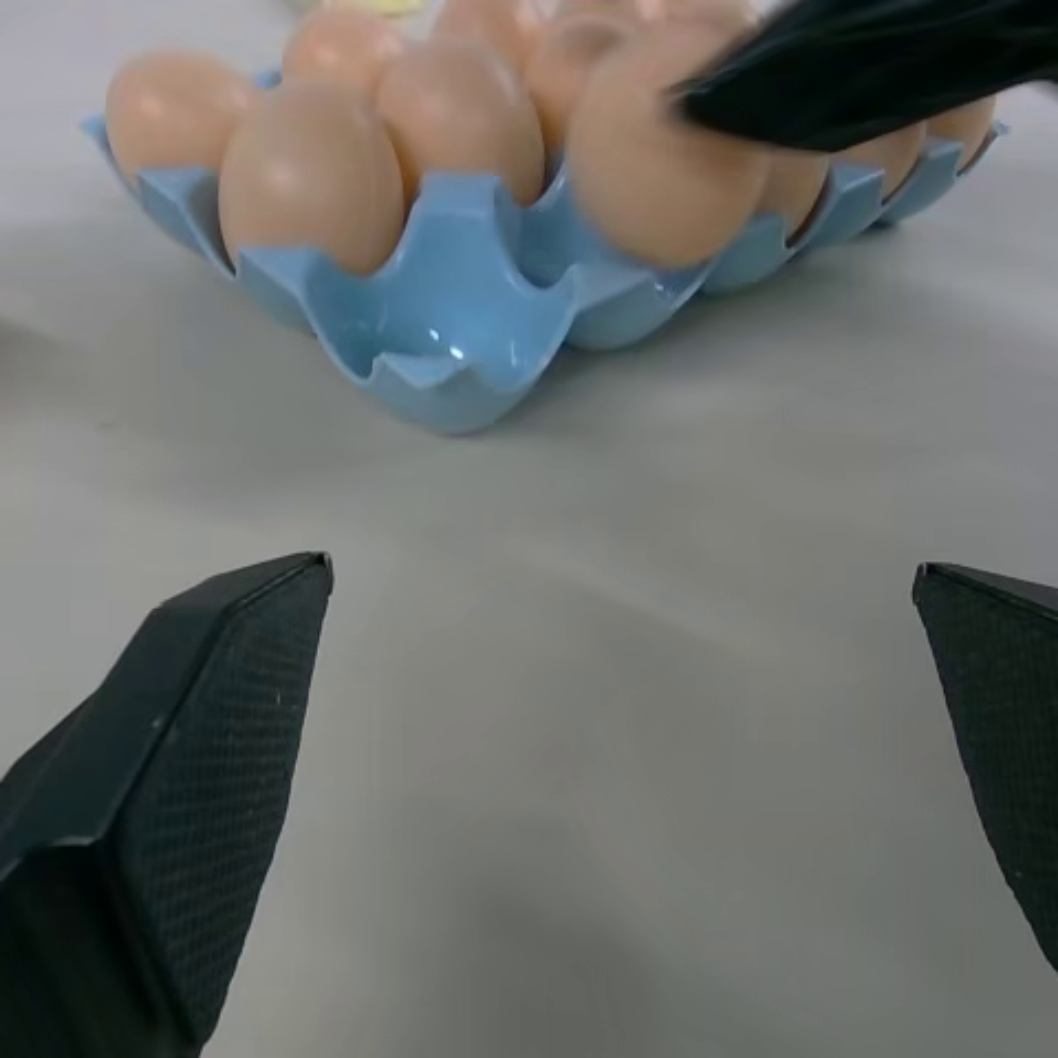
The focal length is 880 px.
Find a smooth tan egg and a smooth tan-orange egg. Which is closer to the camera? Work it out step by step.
Smooth tan egg: pixel (175, 104), depth ≈ 17.9 cm
Smooth tan-orange egg: pixel (347, 45), depth ≈ 19.9 cm
Depths: 17.9 < 19.9
Answer: smooth tan egg
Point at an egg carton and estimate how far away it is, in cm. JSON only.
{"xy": [492, 285], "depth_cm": 17.6}
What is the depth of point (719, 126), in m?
0.159
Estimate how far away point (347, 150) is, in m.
0.174
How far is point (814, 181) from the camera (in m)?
0.201
